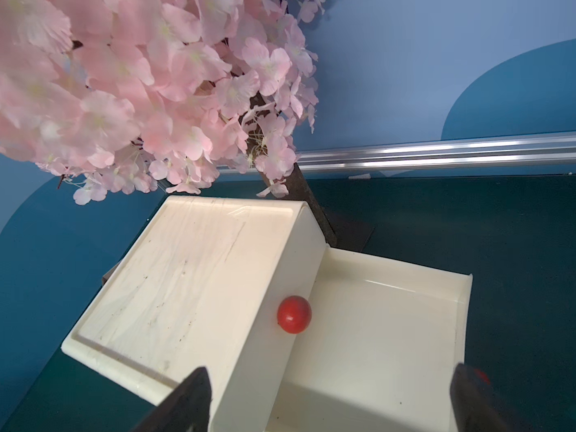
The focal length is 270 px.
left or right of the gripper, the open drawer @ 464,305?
Right
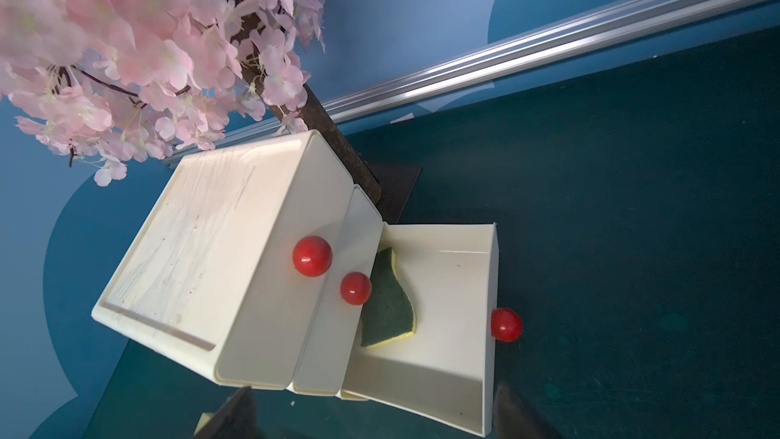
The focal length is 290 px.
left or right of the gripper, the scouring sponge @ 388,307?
Right
